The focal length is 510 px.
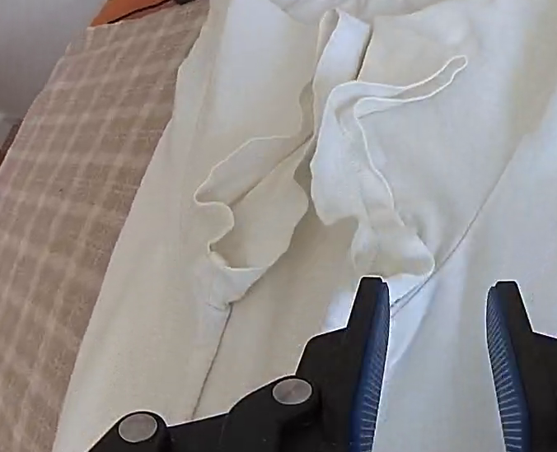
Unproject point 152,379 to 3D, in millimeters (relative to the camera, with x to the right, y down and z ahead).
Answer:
(-57, 65, 211)

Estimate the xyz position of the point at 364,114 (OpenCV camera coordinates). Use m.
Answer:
(0.034, -0.044, 0.197)

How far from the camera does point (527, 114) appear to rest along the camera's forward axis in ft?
0.53

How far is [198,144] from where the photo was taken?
258mm

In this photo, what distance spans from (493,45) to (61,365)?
27.6cm

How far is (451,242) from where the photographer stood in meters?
0.16

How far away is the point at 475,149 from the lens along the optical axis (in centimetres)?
16.7

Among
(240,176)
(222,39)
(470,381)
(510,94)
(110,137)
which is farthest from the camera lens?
(110,137)

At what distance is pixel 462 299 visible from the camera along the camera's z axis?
0.486 ft

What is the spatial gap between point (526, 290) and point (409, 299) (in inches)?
1.49

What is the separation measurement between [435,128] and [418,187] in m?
0.03

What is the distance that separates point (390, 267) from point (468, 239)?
28 mm

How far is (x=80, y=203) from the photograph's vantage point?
32.6cm

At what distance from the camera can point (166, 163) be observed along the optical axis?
0.27 m

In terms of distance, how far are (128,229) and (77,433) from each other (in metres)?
0.11

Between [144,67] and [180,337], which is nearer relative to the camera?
[180,337]

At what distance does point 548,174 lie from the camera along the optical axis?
146 mm

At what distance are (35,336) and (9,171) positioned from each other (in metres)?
0.22

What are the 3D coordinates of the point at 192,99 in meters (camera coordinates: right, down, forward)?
(-0.050, -0.068, 0.275)

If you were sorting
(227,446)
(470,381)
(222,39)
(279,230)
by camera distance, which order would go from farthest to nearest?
(222,39) > (279,230) > (470,381) > (227,446)

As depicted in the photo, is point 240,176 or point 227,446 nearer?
point 227,446

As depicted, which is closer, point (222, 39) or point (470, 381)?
point (470, 381)

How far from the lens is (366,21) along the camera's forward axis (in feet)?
0.78
